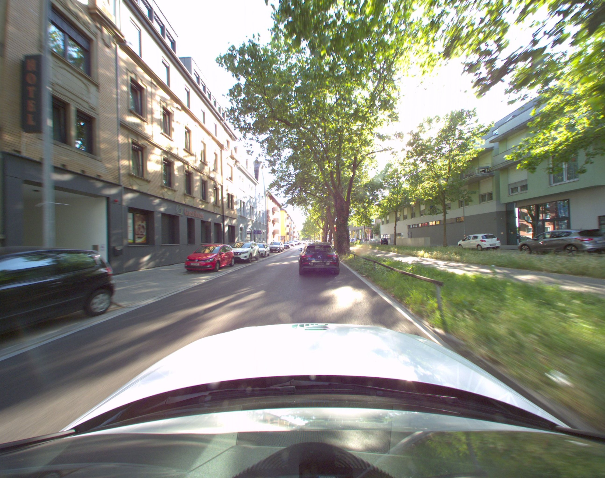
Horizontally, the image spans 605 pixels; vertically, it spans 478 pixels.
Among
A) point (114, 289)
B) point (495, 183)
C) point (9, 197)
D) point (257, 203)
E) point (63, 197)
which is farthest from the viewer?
point (257, 203)

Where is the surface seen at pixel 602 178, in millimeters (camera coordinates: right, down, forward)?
(20397, -4044, 15610)

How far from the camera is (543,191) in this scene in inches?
756

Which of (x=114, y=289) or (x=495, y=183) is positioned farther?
(x=495, y=183)

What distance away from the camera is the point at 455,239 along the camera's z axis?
32.7 meters

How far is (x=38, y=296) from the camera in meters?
4.01

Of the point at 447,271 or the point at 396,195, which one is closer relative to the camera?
the point at 447,271

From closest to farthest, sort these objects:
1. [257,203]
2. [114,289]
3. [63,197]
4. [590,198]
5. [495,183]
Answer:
[114,289] → [63,197] → [590,198] → [495,183] → [257,203]

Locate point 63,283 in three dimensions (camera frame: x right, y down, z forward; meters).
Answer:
(-4.73, 0.88, 4.40)

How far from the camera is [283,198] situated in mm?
30167

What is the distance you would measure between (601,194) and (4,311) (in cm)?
2896

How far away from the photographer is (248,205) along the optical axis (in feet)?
111

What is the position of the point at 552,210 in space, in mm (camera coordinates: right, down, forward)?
(25875, -2793, 23877)

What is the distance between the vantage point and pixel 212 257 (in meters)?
12.0

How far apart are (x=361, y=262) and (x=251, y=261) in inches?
345

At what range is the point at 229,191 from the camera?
25.7m

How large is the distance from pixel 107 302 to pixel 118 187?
8.00 m

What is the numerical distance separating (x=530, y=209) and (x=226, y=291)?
95.3 ft

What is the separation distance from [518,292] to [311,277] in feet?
20.7

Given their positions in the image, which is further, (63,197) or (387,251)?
(387,251)

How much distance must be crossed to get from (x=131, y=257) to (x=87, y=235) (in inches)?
77.9

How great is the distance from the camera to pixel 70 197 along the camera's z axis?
1018cm

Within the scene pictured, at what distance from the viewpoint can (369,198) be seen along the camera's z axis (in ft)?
83.2
